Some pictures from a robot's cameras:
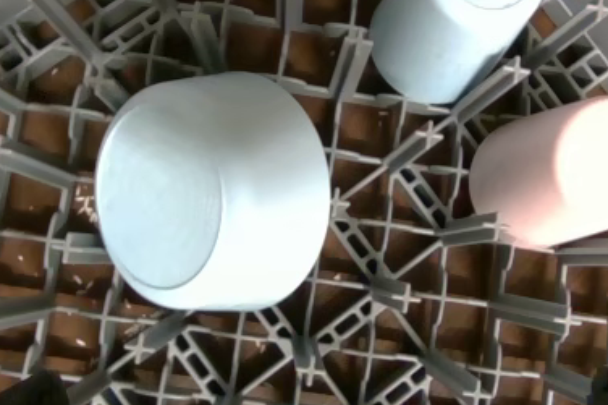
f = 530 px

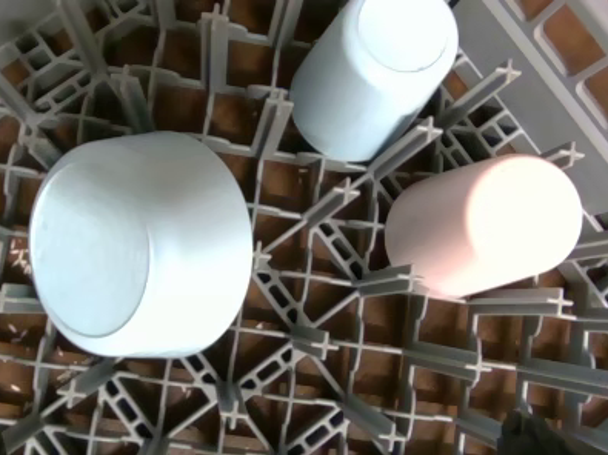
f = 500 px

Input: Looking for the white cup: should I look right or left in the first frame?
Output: Left.
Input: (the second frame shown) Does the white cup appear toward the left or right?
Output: Left.
